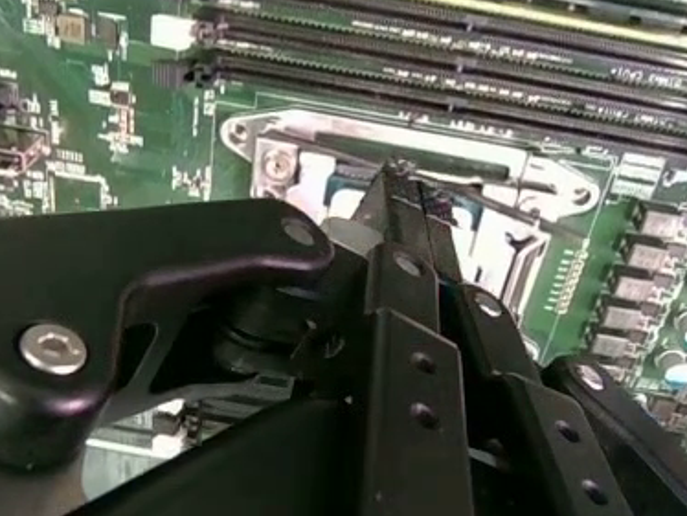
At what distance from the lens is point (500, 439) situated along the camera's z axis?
0.311 feet

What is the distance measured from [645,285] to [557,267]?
0.080 ft

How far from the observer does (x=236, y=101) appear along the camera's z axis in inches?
7.58

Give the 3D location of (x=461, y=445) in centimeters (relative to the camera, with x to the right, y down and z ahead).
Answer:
(1.3, 2.1, 8.0)

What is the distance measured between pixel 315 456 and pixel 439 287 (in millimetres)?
53

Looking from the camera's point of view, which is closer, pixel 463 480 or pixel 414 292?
pixel 463 480

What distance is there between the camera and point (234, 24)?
178 mm

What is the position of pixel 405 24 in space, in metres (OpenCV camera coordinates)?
(0.015, -0.056, 0.174)

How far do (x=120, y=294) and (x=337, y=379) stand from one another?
32 millimetres

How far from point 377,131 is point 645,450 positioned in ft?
0.366

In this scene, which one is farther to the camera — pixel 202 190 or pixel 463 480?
pixel 202 190

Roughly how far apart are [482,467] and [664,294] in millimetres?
143

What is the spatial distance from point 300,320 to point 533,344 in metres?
0.131

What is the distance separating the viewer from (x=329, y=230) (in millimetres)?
130

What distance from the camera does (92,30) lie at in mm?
186

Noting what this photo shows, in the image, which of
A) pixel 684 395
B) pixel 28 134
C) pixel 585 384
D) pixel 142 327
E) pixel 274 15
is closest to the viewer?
pixel 142 327

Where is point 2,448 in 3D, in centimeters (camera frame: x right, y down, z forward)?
(-3.2, 1.8, 6.9)

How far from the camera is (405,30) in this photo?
17.6 centimetres

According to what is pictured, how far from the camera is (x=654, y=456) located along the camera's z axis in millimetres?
104

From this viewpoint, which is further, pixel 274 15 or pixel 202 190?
pixel 202 190

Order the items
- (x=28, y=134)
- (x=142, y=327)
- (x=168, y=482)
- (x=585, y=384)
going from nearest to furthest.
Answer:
(x=168, y=482), (x=142, y=327), (x=585, y=384), (x=28, y=134)

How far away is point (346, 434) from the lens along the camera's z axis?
0.270 ft

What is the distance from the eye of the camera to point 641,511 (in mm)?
100
